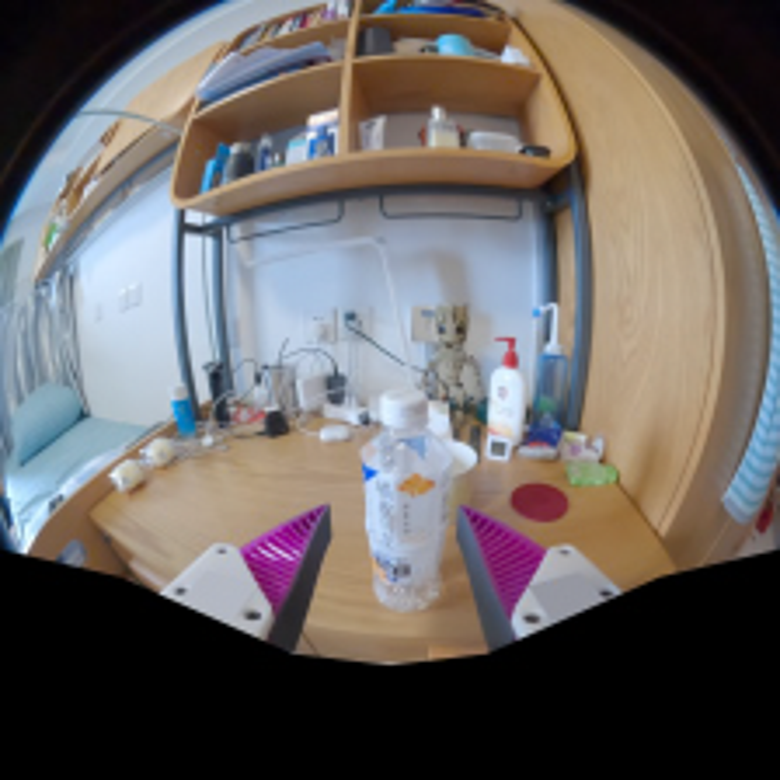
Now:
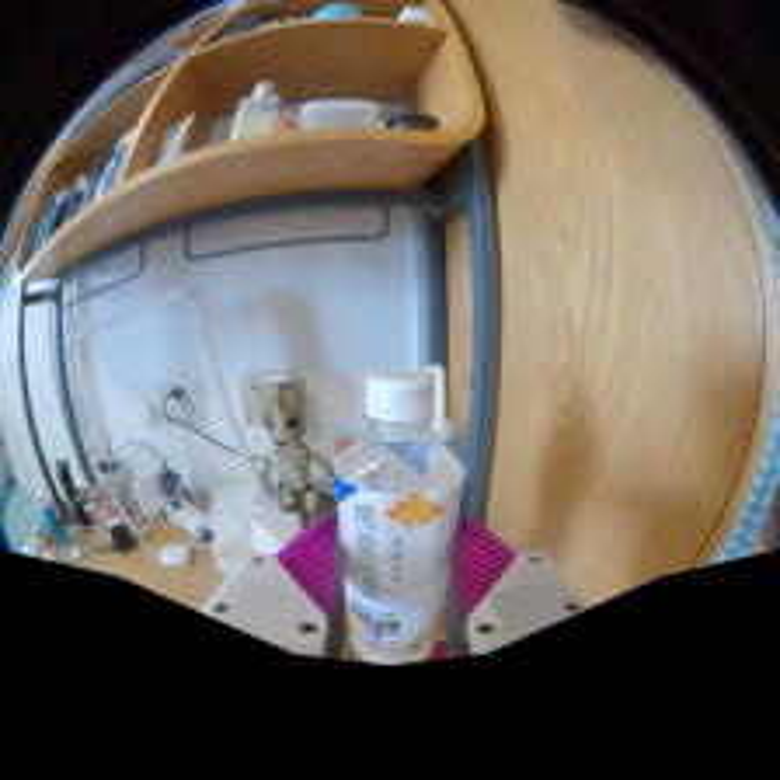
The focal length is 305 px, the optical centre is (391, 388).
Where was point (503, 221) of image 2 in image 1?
[591, 214]
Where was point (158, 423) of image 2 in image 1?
[326, 339]
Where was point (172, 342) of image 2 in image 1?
[350, 278]
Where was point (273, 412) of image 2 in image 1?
[446, 321]
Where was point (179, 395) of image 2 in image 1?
[352, 318]
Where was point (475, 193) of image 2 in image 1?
[574, 197]
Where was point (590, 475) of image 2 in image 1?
[642, 357]
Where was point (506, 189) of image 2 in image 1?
[592, 195]
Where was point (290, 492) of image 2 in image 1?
[443, 388]
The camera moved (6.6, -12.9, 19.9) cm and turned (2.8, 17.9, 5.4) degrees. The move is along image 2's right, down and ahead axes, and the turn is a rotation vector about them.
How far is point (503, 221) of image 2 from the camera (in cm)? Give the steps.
In image 1: (591, 214)
Lens distortion: too large to triangulate
Estimated depth ≈ 29.6 cm
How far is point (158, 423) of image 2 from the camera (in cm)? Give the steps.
In image 1: (326, 339)
Lens distortion: too large to triangulate
Estimated depth ≈ 46.2 cm
